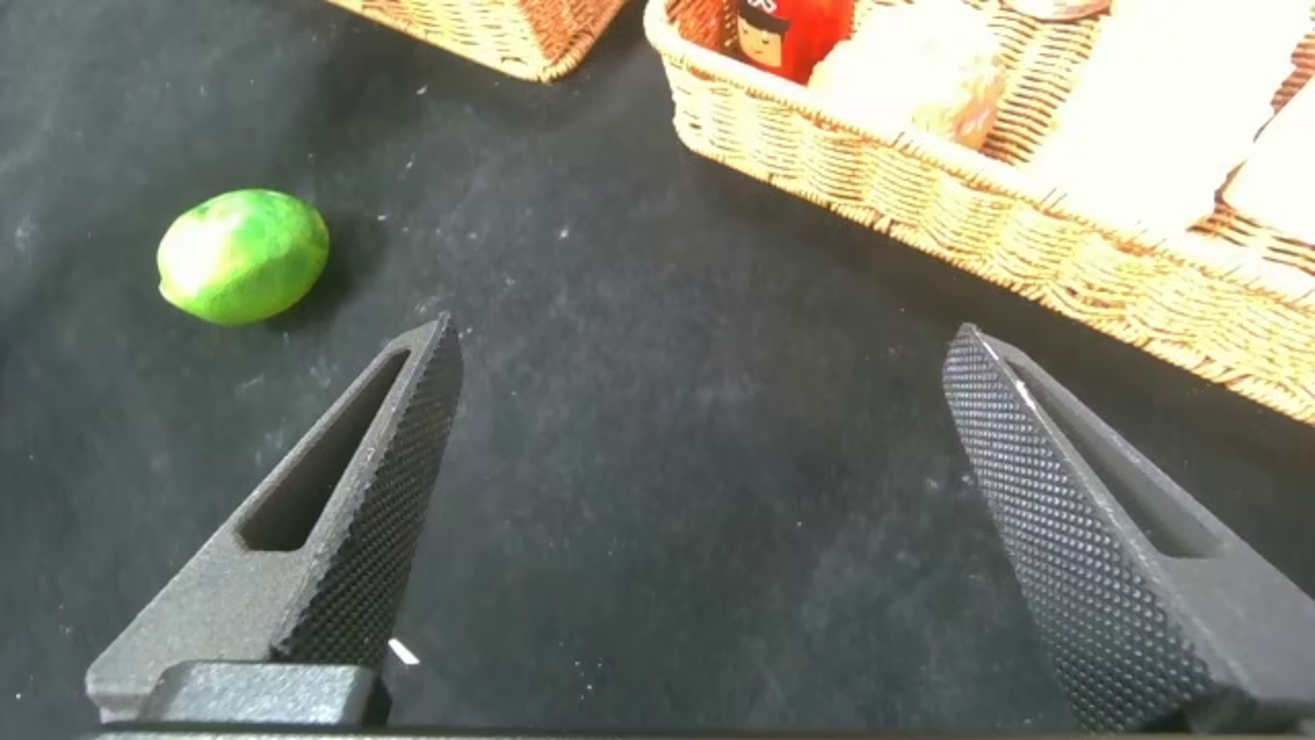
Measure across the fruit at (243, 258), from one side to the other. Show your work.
Physical span ≈ 6.9 cm
Edges: (243, 190), (243, 325)
Span in pixels = 325 − 190 = 135 px
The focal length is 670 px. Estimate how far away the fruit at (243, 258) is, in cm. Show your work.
Depth = focal length × physical span / span in pixels = 670 × 6.9 / 135 = 34.2 cm
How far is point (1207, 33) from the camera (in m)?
0.24
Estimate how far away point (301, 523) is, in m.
0.09
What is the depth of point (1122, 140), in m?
0.25
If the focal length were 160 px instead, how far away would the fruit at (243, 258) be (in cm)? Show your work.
Depth = focal length × physical span / span in pixels = 160 × 6.9 / 135 = 8.2 cm
